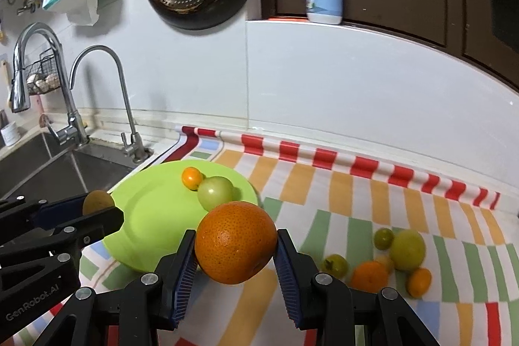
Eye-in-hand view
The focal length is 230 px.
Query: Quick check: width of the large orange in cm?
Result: 3.6 centimetres.
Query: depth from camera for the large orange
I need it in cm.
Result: 9.4 centimetres.
